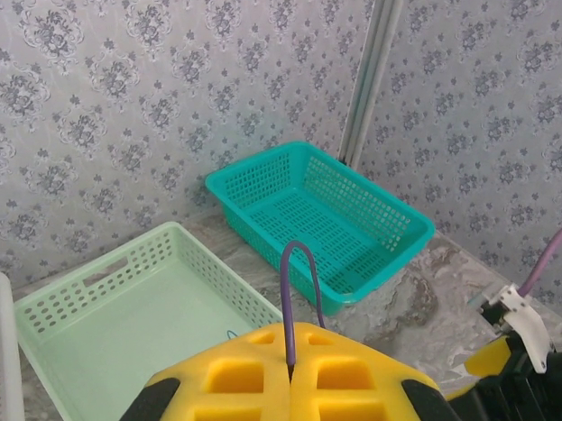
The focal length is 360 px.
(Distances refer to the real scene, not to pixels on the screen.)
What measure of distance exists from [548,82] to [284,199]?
0.512m

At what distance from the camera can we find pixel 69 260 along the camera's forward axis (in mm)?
610

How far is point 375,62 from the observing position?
2.556ft

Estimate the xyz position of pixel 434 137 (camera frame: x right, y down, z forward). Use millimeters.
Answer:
(330, -158, 756)

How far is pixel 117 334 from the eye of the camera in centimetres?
51.4

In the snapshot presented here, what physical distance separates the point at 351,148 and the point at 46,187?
0.684 metres

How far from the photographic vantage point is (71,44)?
0.435m

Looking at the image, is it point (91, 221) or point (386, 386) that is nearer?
point (386, 386)

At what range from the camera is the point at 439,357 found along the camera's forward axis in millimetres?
538

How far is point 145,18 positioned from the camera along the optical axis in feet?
1.540

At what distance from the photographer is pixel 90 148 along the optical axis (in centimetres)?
52.2

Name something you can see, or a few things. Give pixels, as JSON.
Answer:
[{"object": "thin purple cable", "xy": [286, 300]}]

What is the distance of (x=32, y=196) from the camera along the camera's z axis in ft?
1.672

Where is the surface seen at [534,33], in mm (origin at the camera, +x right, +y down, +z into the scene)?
(405, -283, 555)

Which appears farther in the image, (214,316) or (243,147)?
(243,147)

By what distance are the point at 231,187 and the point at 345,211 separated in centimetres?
24.1

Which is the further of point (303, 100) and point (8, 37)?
point (303, 100)

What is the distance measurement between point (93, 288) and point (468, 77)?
2.428 ft
